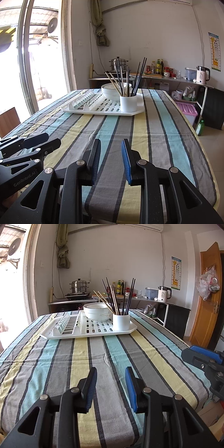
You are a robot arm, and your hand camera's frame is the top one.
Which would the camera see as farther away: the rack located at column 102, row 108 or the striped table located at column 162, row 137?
My answer is the rack.
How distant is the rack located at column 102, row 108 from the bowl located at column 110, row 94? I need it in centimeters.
The distance is about 7.6 centimeters.
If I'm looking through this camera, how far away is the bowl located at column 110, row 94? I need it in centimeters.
Roughly 47.5 centimeters.
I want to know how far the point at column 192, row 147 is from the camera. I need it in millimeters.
Depth: 209 millimeters.
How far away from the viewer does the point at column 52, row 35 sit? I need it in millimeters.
The camera is 1652 millimeters from the point at column 52, row 35.
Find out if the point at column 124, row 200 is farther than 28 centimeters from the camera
no
